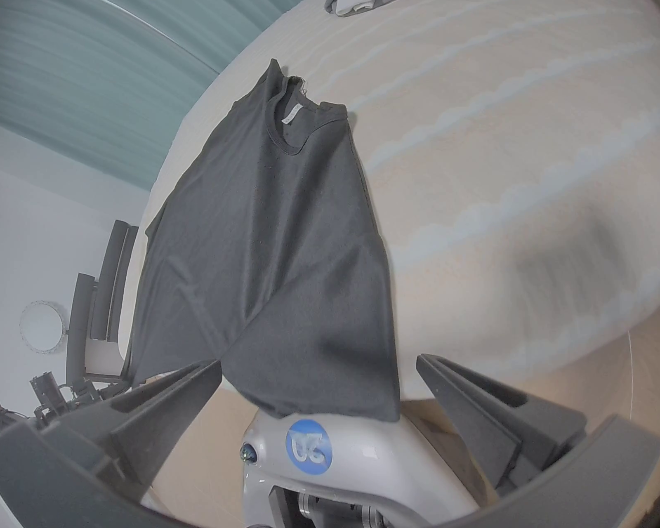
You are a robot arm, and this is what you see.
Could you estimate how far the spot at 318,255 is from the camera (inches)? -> 6.0 in
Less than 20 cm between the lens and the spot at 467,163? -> yes
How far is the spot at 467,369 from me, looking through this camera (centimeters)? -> 7.1 cm
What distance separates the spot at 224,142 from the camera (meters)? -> 0.318 m
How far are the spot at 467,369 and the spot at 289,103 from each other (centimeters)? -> 31.2 cm
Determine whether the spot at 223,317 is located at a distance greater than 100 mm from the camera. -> yes
